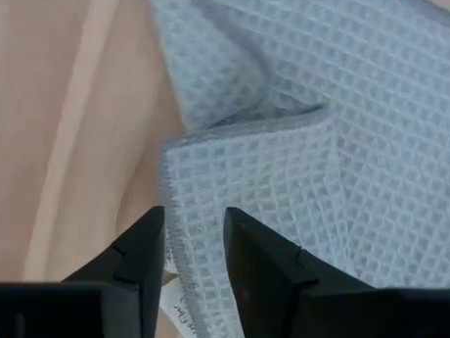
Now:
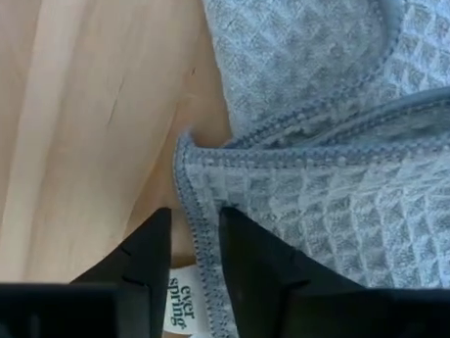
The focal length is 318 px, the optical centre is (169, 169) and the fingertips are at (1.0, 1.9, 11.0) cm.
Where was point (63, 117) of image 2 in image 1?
[83, 131]
